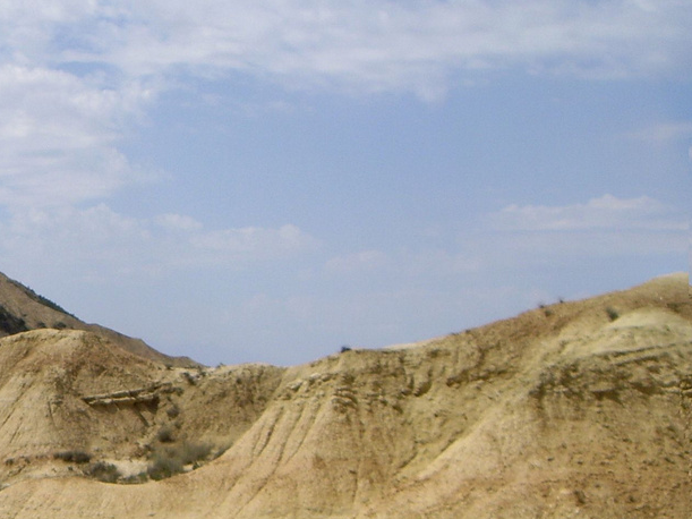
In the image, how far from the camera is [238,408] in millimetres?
55837

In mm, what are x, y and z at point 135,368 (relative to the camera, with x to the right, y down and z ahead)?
(-8624, 4598, 61495)

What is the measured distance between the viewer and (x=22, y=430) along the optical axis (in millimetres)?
57712

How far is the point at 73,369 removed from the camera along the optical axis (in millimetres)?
60265

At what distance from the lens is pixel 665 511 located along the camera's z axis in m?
26.3

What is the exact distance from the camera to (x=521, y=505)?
2655cm

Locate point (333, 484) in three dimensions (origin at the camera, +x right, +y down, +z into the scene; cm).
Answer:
(-29, 586, 3797)

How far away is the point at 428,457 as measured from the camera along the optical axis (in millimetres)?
39376

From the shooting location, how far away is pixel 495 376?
42029mm

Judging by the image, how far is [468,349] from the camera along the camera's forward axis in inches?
1687

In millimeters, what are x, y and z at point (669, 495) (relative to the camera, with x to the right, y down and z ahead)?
(6059, 4413, 26829)

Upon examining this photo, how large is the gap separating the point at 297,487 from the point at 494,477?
34.9ft

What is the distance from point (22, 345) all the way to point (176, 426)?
35.4 feet

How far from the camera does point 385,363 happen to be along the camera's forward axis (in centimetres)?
4215
